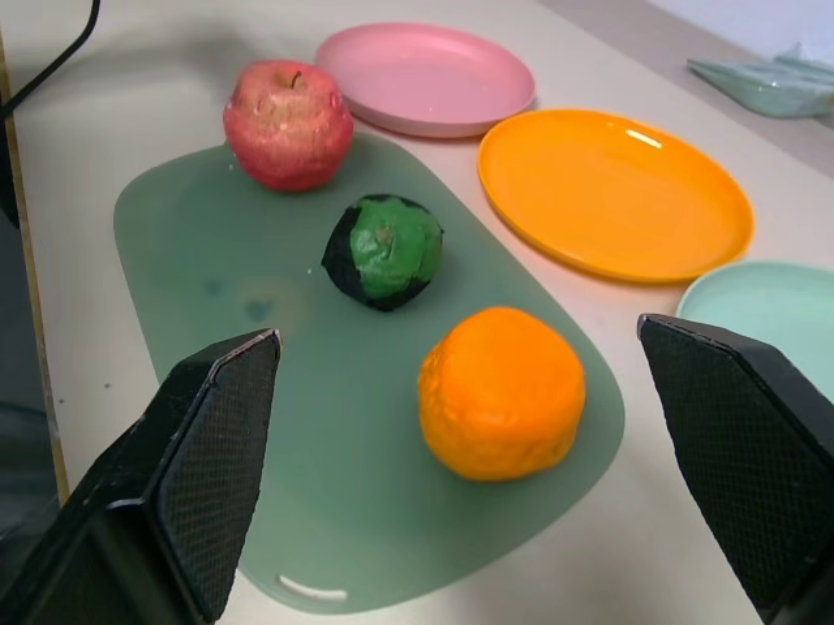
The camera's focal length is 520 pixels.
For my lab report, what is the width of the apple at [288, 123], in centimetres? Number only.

7.6

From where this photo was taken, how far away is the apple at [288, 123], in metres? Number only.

0.298

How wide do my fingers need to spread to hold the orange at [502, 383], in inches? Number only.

2.7

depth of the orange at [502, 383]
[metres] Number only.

0.203

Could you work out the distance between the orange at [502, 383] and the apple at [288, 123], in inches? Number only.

7.8

